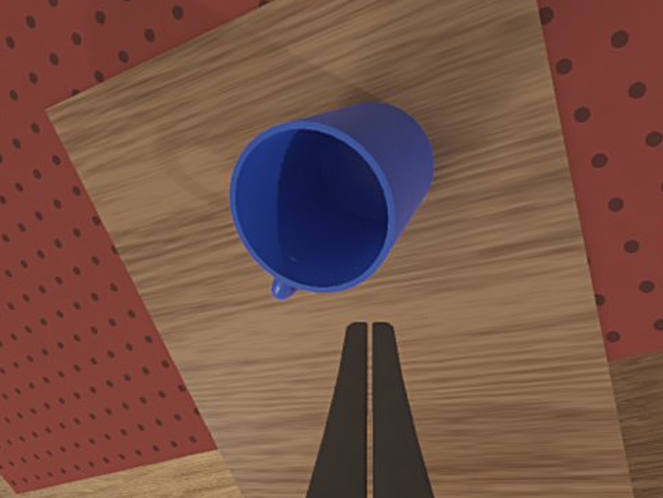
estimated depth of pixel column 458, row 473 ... 35.9 cm
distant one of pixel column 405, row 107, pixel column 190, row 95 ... pixel column 190, row 95
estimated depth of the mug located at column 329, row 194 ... 30.1 cm
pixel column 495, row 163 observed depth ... 26.0 cm
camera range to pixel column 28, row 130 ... 38.5 cm
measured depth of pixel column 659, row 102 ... 21.9 cm
